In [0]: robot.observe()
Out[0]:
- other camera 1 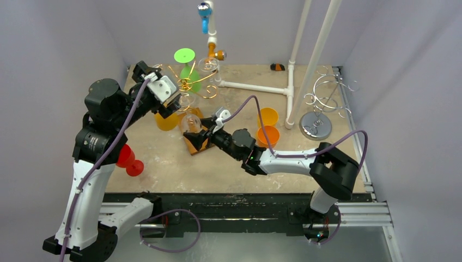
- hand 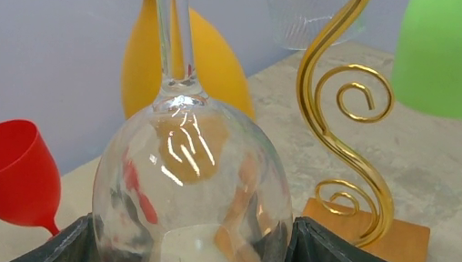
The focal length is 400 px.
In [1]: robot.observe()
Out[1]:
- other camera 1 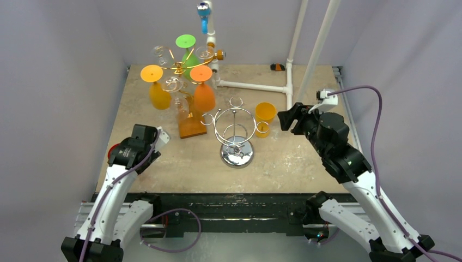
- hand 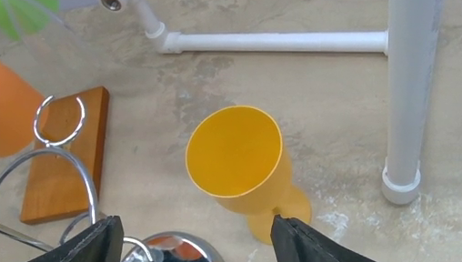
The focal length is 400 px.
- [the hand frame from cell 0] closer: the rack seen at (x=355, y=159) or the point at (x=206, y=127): the point at (x=206, y=127)
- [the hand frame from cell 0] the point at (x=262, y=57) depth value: 0.736 metres
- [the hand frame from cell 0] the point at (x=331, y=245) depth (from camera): 0.118 metres
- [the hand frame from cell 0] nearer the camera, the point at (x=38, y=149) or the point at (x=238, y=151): the point at (x=238, y=151)
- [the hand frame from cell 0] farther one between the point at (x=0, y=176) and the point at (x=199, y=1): the point at (x=199, y=1)
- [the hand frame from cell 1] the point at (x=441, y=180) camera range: 0.423 metres
